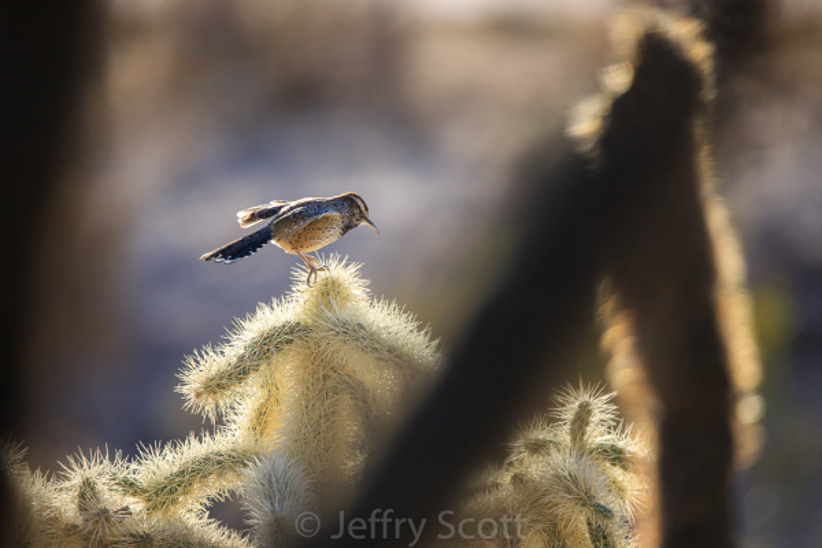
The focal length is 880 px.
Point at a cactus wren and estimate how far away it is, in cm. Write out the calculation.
Pixel: (297, 228)
Opposite edges: (200, 258), (367, 210)
Size in the image = sqrt((367 - 200)^2 + (258 - 210)^2) = 174 px
Actual size: about 17.0 cm
Distance = focal length * actual size / size in the image = 880 * 17.0 / 174 = 86.0 cm
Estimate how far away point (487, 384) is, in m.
0.407
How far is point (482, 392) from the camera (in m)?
0.408
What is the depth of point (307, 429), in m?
0.736
